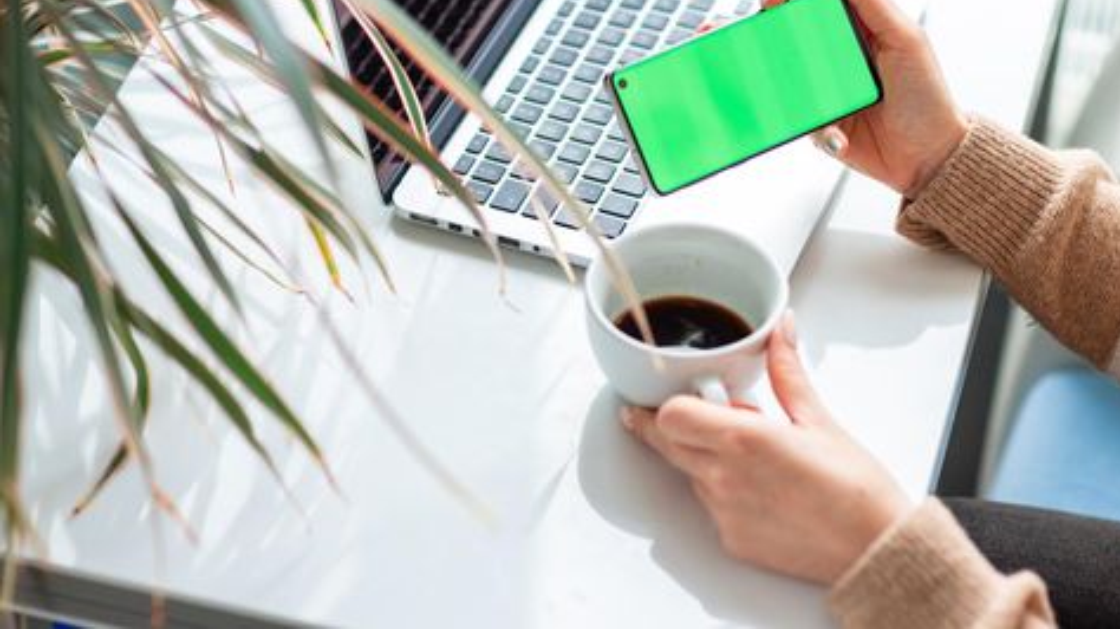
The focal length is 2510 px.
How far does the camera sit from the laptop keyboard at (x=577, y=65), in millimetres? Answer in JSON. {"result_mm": 1528}
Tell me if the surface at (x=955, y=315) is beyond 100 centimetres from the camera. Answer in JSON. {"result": true}
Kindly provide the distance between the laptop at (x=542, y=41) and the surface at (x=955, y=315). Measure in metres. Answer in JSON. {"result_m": 0.314}
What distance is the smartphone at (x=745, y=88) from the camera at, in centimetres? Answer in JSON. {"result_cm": 141.7}
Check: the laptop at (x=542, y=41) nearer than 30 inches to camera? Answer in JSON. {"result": false}
